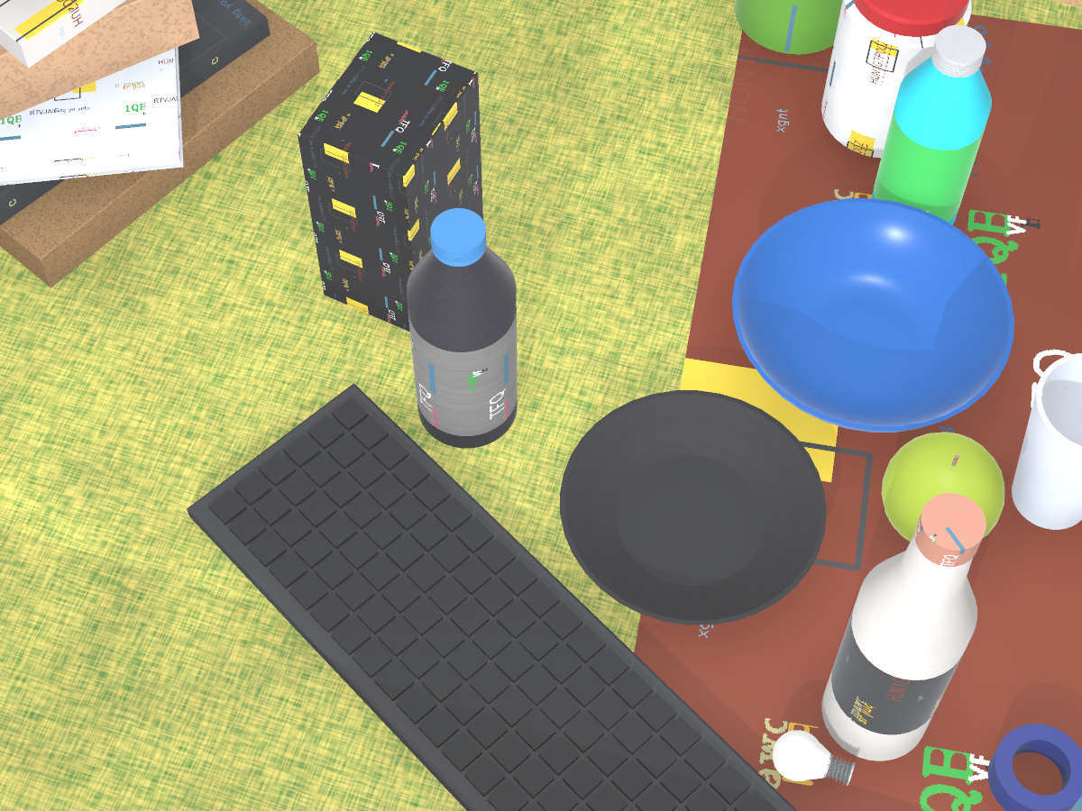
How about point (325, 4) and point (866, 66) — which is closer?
point (866, 66)

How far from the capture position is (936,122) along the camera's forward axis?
113.3cm

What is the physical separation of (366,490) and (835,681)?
11.83 inches

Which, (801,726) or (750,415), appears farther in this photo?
(750,415)

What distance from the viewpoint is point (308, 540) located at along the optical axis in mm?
1095

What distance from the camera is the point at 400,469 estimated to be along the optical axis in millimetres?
1120

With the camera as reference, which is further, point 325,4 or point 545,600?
point 325,4

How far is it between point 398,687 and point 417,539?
0.094 metres

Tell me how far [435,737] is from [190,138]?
17.62 inches

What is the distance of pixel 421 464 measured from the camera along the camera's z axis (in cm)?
112.5

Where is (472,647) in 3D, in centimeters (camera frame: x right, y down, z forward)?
(-3.9, 13.8, 106.0)

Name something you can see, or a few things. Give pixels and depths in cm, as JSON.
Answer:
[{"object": "bottle", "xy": [906, 635], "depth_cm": 91.7}, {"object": "box", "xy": [389, 169], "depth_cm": 105.4}]

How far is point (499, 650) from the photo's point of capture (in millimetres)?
1059

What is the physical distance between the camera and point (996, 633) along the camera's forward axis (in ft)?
3.559

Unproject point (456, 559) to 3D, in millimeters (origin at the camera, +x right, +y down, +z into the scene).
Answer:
(-49, 90, 1089)

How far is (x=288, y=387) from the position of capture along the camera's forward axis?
46.05 inches

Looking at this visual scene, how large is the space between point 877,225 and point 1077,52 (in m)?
0.241

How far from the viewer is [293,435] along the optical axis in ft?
3.724
